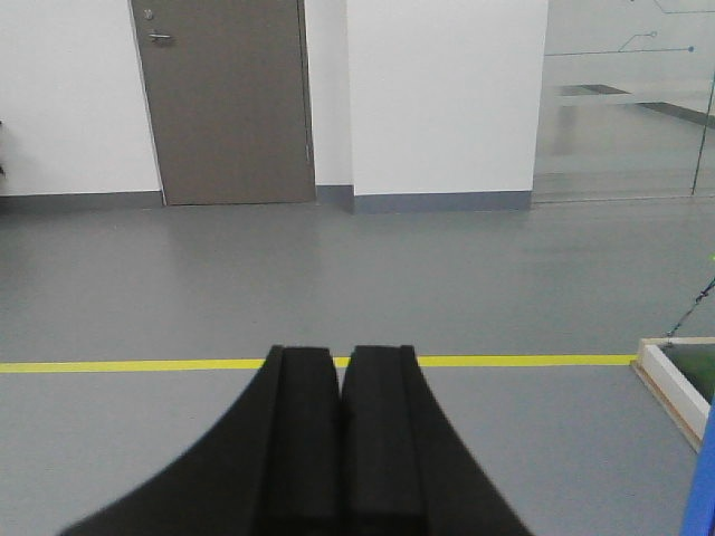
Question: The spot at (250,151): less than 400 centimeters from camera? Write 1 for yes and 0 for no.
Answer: 1

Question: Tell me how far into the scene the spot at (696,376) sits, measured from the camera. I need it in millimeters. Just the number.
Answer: 1438

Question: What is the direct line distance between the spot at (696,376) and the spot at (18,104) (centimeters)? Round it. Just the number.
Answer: 334

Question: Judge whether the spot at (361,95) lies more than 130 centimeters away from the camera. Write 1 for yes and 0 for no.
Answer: 1

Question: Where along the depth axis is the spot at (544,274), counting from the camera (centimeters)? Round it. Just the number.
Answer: 219

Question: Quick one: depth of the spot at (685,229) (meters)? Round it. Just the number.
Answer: 2.55

